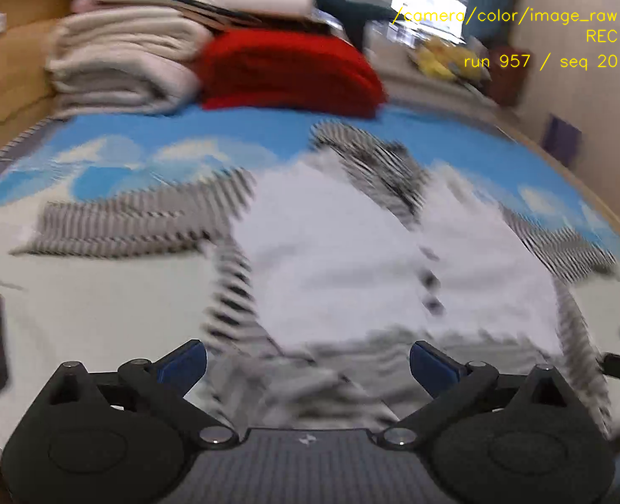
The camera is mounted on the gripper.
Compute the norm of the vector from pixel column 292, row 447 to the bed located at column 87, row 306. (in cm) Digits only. 33.3
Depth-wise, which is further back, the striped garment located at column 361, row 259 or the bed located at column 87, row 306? striped garment
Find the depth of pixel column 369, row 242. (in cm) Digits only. 40.8
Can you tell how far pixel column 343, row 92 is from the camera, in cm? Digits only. 86.8
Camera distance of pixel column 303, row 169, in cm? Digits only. 54.4
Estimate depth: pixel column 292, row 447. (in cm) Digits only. 5.4
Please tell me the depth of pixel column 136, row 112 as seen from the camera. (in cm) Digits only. 78.9
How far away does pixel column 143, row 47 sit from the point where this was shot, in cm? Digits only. 70.8
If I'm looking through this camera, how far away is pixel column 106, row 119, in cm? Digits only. 74.8
